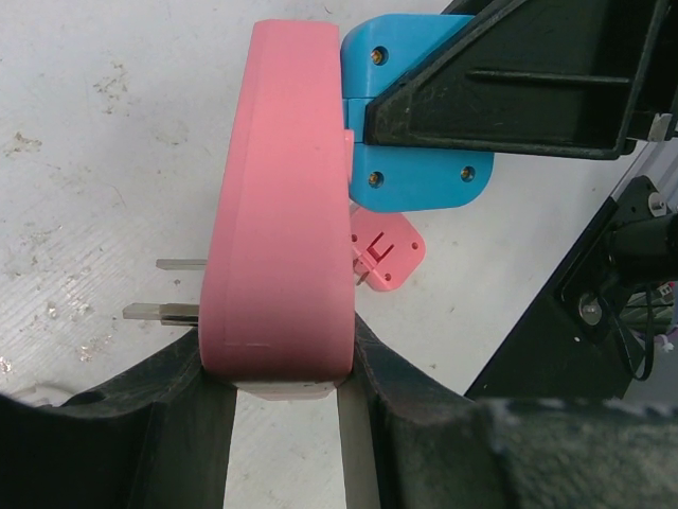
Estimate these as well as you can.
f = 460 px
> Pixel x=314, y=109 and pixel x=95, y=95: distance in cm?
approx. 24.0cm
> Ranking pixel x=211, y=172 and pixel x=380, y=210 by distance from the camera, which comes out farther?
pixel x=211, y=172
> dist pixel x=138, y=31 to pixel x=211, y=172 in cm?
approx. 11.1cm
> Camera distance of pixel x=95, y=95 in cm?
approx. 29.4cm
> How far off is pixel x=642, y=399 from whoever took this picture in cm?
approx. 47.9cm
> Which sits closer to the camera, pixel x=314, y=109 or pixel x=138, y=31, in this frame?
pixel x=314, y=109
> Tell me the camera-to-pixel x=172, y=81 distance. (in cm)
approx. 31.8cm
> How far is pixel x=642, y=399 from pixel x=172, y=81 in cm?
approx. 52.6cm
